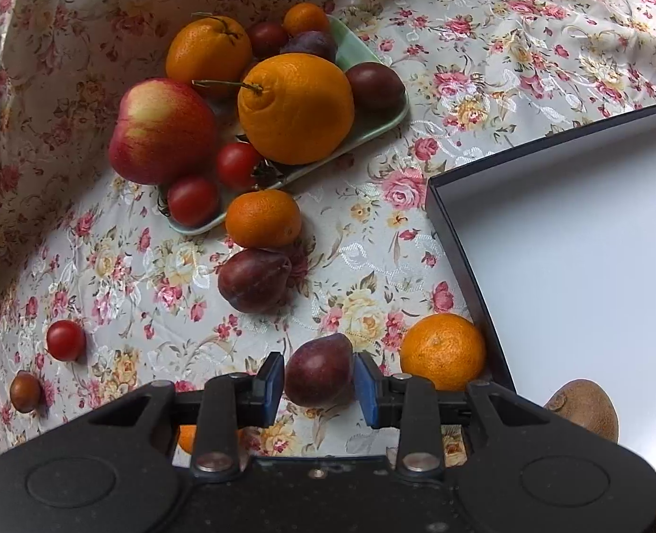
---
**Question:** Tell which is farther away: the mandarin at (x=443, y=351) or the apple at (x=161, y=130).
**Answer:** apple

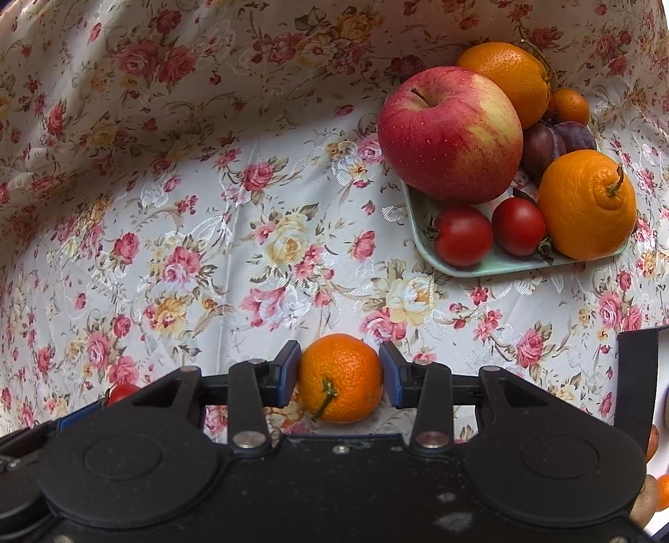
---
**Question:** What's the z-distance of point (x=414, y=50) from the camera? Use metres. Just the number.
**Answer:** 0.165

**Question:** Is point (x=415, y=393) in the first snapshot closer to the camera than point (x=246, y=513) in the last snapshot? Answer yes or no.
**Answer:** No.

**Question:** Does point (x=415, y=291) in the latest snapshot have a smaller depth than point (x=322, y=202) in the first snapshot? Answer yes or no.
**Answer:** Yes.

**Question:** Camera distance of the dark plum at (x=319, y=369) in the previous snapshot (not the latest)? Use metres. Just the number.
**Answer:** 0.158

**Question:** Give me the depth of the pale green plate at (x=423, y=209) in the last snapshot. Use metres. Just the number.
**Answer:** 0.170

